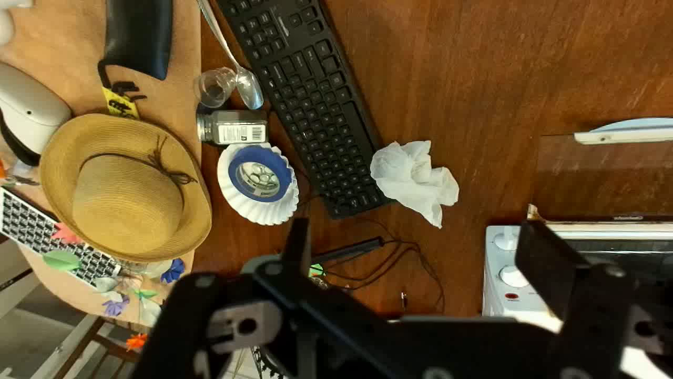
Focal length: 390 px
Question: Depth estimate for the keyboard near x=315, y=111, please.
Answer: 59.9 cm

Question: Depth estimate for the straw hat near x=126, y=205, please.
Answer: 64.8 cm

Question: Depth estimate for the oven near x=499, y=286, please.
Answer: 53.9 cm

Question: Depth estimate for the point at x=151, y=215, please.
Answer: 66.8 cm

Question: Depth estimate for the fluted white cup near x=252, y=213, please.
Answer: 71.7 cm

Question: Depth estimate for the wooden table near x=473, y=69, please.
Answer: 54.0 cm

